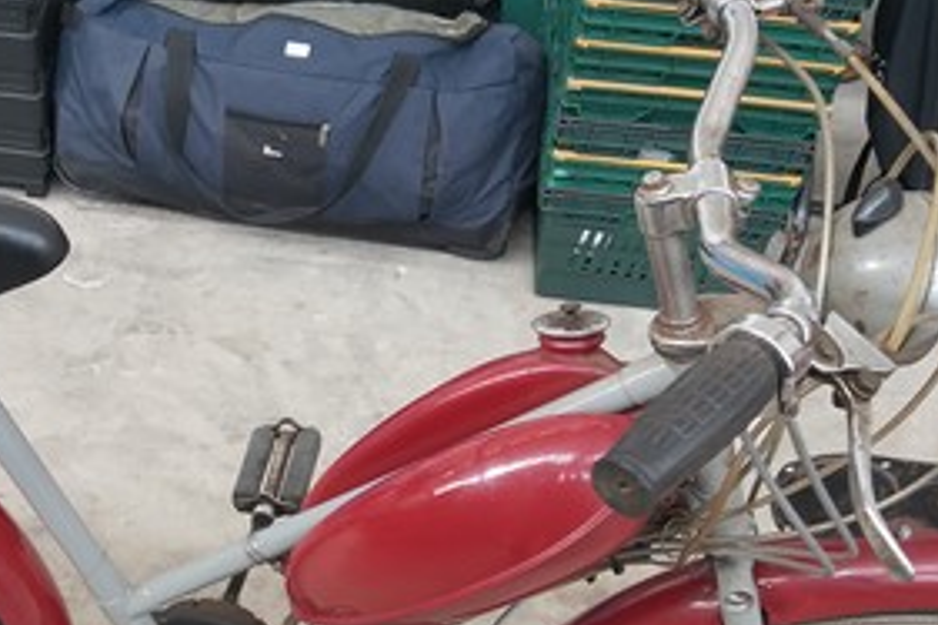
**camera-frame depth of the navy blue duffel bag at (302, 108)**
Estimated at 2.23 meters.

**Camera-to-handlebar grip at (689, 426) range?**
It's 1.00 meters away.

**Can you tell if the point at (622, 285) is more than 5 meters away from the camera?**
No

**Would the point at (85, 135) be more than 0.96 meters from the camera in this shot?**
Yes

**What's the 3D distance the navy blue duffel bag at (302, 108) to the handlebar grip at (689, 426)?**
1.34 meters or so.

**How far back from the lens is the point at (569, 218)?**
Roughly 2.24 meters from the viewpoint.

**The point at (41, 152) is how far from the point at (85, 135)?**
approx 0.09 meters

